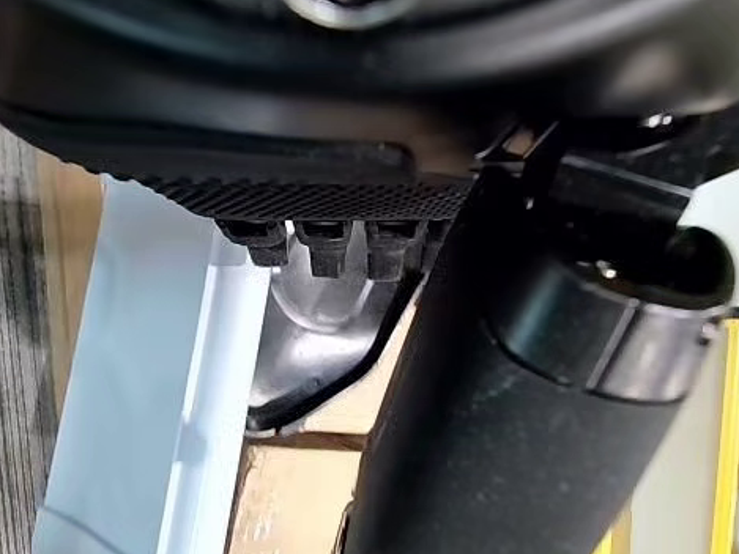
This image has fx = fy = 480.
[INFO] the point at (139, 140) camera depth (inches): 2
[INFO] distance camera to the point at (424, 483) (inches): 3
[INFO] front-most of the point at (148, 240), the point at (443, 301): point at (443, 301)
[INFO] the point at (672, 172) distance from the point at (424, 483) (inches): 2
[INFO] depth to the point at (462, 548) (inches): 3
